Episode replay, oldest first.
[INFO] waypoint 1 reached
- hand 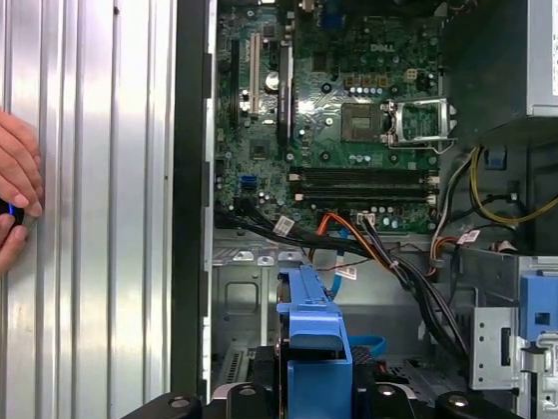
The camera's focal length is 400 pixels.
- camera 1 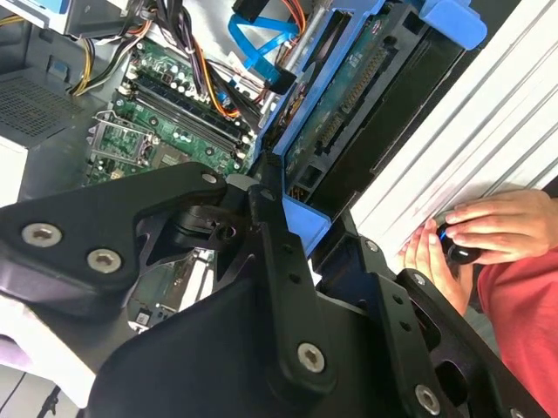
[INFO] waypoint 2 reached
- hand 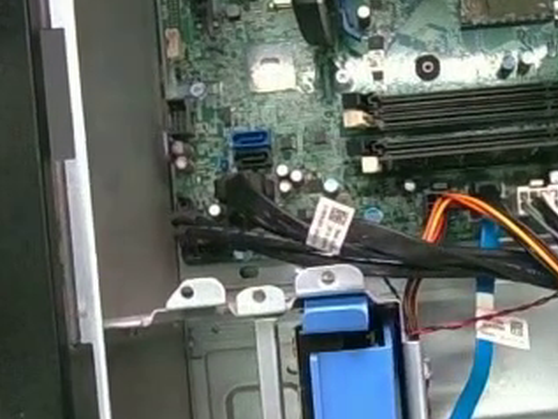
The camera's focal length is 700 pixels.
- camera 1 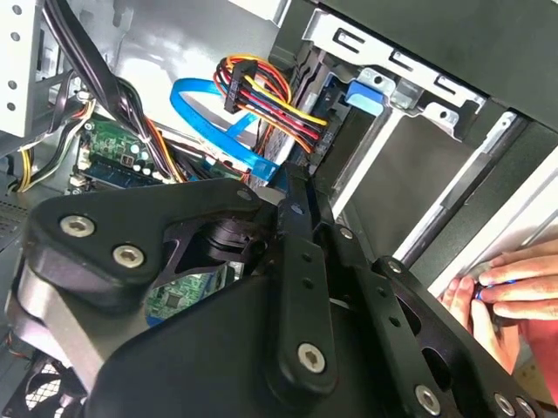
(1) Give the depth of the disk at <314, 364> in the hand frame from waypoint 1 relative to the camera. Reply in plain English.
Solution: The z-distance from the camera to the disk at <314, 364> in the hand frame from waypoint 1 is 0.121 m.
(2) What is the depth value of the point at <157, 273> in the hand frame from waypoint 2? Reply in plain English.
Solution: Seen from the camera, the point at <157, 273> in the hand frame from waypoint 2 lies at a depth of 0.284 m.
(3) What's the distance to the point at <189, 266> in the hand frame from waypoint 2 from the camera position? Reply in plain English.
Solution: The distance from the camera to the point at <189, 266> in the hand frame from waypoint 2 is 0.332 m.
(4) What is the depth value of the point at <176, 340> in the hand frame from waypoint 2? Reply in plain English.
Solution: The range from the camera to the point at <176, 340> in the hand frame from waypoint 2 is 0.323 m.
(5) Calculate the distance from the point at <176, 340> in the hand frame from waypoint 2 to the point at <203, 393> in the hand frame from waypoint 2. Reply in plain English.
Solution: Taking depth into account, the point at <176, 340> in the hand frame from waypoint 2 and the point at <203, 393> in the hand frame from waypoint 2 are 0.031 m apart.
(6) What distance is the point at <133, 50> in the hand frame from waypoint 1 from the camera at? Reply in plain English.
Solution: Seen from the camera, the point at <133, 50> in the hand frame from waypoint 1 lies at a depth of 0.449 m.
